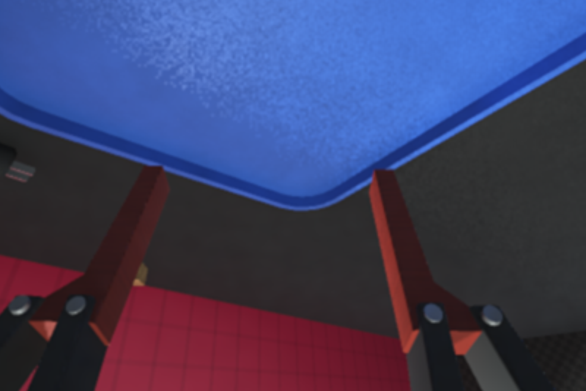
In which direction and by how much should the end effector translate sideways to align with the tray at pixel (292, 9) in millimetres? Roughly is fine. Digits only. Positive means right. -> 8
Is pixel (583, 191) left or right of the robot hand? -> right
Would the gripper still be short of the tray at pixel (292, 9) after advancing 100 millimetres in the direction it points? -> No.
